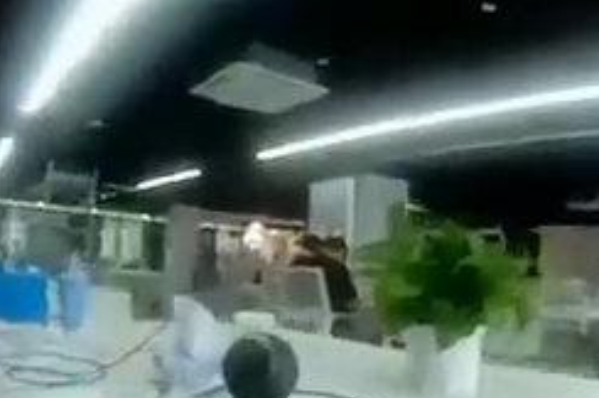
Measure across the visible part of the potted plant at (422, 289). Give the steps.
Real size ≈ 24.5 cm
Edge pixels: (370, 251), (481, 332)
Size in the image = √((481 - 370)² + (332 - 251)²) = 137 px
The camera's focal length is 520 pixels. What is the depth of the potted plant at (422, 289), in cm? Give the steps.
Depth = focal length · real size / size in the image = 520 · 24.5 / 137 = 93.0 cm
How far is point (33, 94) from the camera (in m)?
3.98
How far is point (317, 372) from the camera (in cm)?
105.2
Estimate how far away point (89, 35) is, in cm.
314.6
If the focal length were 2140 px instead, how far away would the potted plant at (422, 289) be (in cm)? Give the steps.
Depth = focal length · real size / size in the image = 2140 · 24.5 / 137 = 382.7 cm
